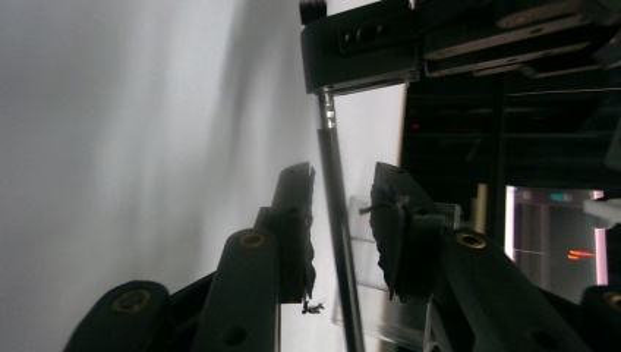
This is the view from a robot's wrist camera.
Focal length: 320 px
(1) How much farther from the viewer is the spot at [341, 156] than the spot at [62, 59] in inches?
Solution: about 7.8 inches
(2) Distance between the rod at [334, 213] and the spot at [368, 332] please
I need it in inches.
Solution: about 8.6 inches
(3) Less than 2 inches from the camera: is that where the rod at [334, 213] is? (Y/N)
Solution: N
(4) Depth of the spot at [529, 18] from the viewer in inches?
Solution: about 3.0 inches
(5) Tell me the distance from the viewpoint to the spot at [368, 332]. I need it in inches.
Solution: about 11.5 inches
